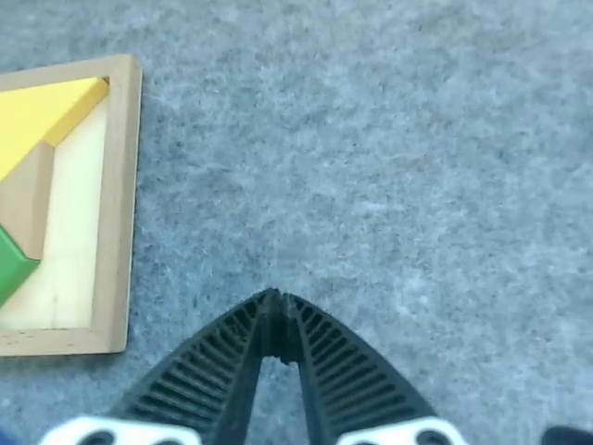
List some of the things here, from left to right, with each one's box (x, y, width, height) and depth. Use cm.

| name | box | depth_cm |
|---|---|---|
| green block | [0, 227, 40, 79] | 15.8 |
| yellow triangle block | [0, 78, 108, 103] | 17.2 |
| wooden puzzle tray | [0, 55, 142, 301] | 16.6 |
| brown wooden block | [0, 142, 55, 118] | 16.5 |

